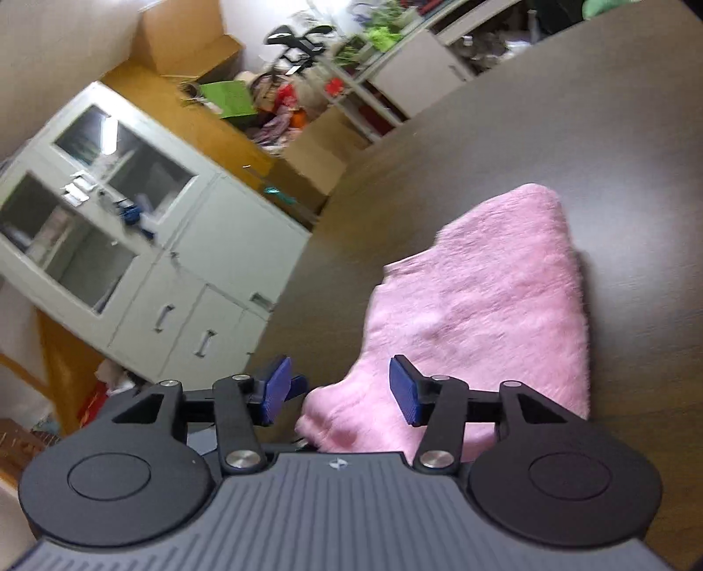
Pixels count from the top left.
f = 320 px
Depth of the point at (x=511, y=61) from the viewer?
approx. 36.9 centimeters

Depth of the point at (x=492, y=165) from the viewer?
approx. 28.3 centimeters

Depth of the point at (x=295, y=12) from the viewer?
approx. 160.4 centimeters

Depth of the point at (x=341, y=307) from the viewer?
approx. 36.9 centimeters

Depth of the point at (x=245, y=162) from the viewer?
approx. 178.9 centimeters

Depth of the point at (x=531, y=128) from the viewer?
approx. 26.0 centimeters

